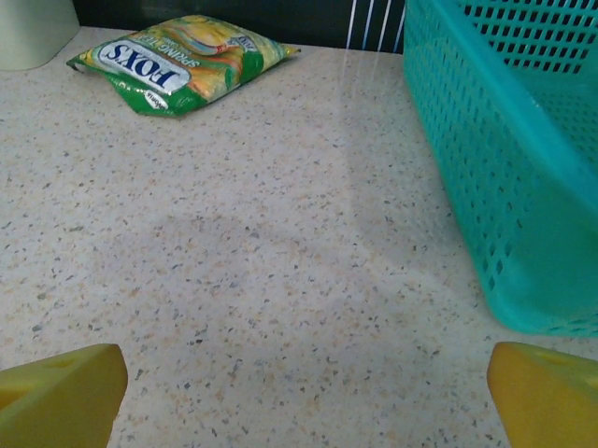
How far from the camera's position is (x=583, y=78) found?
37.3 centimetres

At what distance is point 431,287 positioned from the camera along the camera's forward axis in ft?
0.653

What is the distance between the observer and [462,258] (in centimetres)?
21.4

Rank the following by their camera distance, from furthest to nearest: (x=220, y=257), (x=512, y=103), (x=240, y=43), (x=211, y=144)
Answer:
1. (x=240, y=43)
2. (x=211, y=144)
3. (x=220, y=257)
4. (x=512, y=103)

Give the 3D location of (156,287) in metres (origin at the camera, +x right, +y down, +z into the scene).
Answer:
(-0.073, 0.031, 0.186)

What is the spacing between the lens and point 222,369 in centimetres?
16.1

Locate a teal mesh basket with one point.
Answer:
(505, 168)

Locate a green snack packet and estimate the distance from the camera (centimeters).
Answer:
(178, 61), 30.6 centimeters

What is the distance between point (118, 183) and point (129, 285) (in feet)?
0.268

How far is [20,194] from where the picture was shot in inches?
8.69

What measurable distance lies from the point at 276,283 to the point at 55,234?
0.417 ft

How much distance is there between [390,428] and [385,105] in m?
0.264

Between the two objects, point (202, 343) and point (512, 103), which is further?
point (202, 343)

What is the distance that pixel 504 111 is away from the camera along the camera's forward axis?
0.148 metres

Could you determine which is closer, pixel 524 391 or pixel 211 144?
pixel 524 391

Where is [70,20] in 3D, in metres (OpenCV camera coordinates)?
(-0.229, -0.207, 0.361)

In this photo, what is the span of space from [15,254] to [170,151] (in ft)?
0.370

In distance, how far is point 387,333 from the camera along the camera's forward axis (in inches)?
7.02

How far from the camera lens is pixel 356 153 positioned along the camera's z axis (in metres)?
0.275
